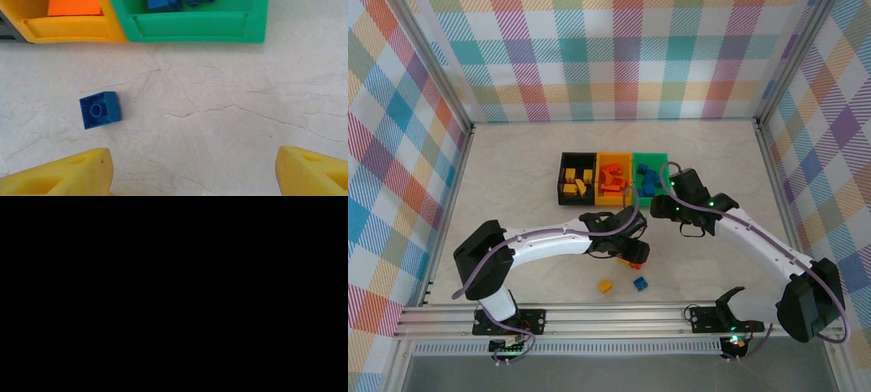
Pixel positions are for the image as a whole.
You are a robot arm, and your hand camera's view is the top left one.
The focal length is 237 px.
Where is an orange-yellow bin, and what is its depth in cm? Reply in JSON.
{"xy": [66, 29], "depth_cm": 22.6}
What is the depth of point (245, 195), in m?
0.21
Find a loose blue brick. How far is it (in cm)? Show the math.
Pixel: (100, 109)
Endpoints: (82, 113), (119, 104)
Span in pixels = sqrt((119 - 82)^2 + (113 - 104)^2) = 38 px
Real span: about 3.7 cm
Depth = focal length * real span / span in pixels = 237 * 3.7 / 38 = 23.1 cm
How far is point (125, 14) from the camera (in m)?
0.19
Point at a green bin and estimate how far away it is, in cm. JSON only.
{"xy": [192, 27], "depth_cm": 19.2}
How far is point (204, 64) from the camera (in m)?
0.23
